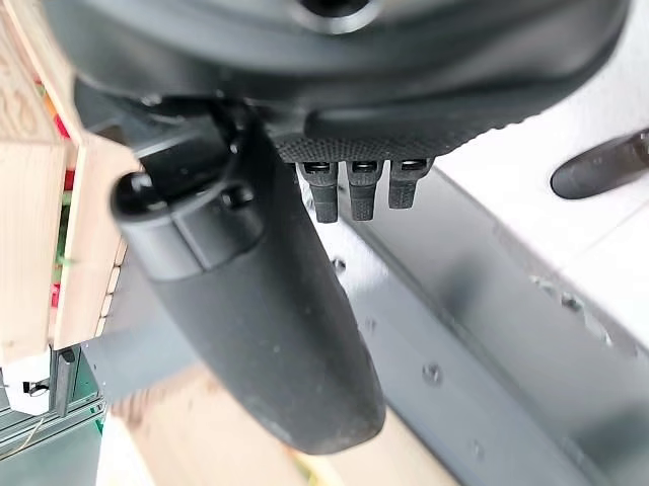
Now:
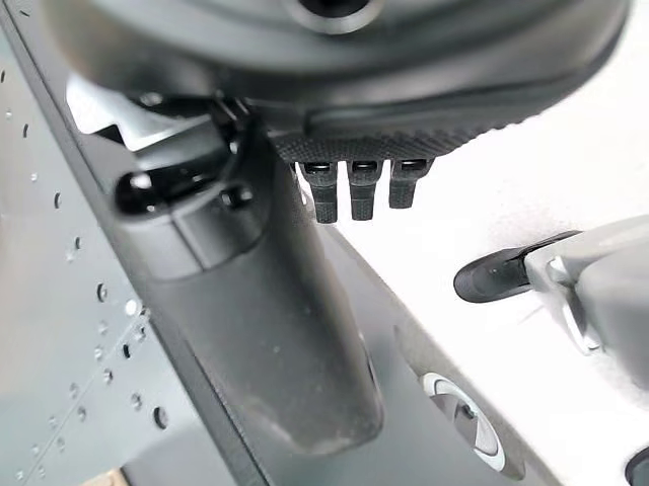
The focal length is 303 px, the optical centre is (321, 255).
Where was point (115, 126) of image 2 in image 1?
on the gripper
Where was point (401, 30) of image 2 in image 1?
on the gripper
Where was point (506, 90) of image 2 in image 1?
on the gripper
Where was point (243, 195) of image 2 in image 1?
on the gripper
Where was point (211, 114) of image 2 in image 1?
on the gripper
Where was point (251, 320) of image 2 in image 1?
on the gripper
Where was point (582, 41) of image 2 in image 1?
on the gripper
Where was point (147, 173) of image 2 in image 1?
on the gripper
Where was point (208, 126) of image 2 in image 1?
on the gripper
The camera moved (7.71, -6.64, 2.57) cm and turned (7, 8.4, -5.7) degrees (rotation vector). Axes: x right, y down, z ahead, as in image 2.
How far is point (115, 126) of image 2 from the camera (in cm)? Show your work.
Same point in image 1: it moves with the camera, so can't triangulate
Depth ≈ 5.3 cm
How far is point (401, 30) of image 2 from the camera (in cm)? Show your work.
Same point in image 1: it moves with the camera, so can't triangulate
Depth ≈ 4.1 cm
